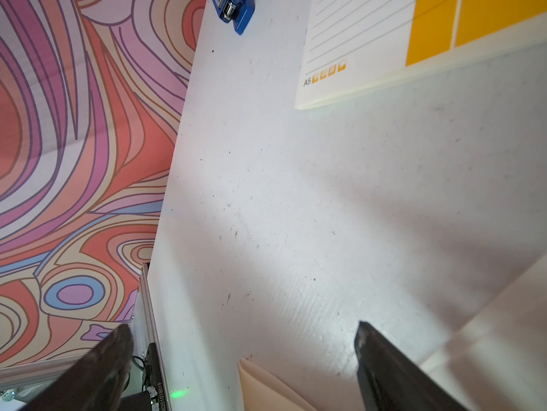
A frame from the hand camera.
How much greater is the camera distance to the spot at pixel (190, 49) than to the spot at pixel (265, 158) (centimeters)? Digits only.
24.5
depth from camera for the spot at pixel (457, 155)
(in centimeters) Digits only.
11.0
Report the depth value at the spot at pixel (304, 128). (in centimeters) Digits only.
18.2
